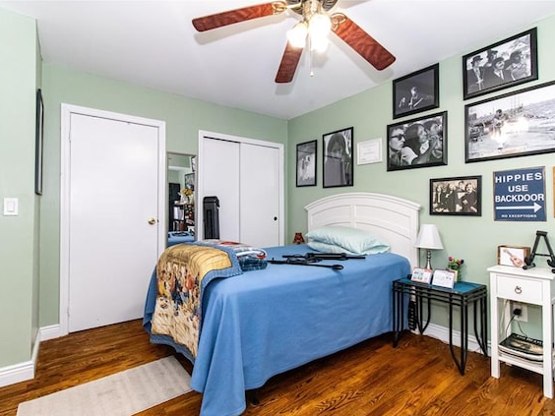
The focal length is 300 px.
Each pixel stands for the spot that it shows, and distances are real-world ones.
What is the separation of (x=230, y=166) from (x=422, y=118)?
2252mm

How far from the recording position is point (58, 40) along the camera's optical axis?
2362mm

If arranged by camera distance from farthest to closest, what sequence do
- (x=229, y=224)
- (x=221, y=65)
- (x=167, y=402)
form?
(x=229, y=224) > (x=221, y=65) > (x=167, y=402)

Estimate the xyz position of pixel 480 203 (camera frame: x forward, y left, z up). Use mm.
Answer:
(2368, -1625, 40)

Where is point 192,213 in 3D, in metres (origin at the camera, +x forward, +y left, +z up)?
(3.53, 1.01, -0.07)

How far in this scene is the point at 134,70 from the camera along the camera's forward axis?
2.83 metres

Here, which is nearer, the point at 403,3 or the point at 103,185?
the point at 403,3

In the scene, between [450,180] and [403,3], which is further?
[450,180]

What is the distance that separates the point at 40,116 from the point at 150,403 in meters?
2.25

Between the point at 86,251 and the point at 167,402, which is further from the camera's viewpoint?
the point at 86,251

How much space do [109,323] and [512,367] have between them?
347 centimetres

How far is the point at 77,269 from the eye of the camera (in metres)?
2.82

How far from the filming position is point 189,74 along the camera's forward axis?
290cm

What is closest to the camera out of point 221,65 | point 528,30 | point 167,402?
point 167,402

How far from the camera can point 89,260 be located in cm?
288

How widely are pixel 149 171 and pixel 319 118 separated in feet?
7.15

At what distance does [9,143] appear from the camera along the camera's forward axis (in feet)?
6.49

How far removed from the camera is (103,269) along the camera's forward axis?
295 cm

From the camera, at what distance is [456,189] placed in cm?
251

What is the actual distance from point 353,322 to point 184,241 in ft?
7.00

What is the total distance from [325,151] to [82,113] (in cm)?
265

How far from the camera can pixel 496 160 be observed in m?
2.29

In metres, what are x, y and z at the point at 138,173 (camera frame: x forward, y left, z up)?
(3.14, 1.47, 0.36)
